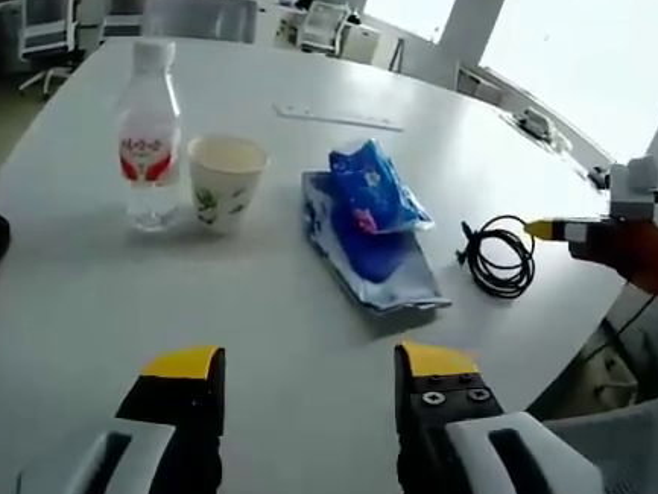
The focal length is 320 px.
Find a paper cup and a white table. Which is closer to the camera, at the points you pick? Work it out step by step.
Paper cup: at (225, 178), depth ≈ 26.0 cm
White table: at (120, 318), depth ≈ 20.7 cm
Comparison: 20.7 < 26.0
Closer to the camera: white table
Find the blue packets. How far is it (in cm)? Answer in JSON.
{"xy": [371, 221], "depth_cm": 34.7}
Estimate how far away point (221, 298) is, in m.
0.252
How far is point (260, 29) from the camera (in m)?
2.920
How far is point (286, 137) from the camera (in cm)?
50.3
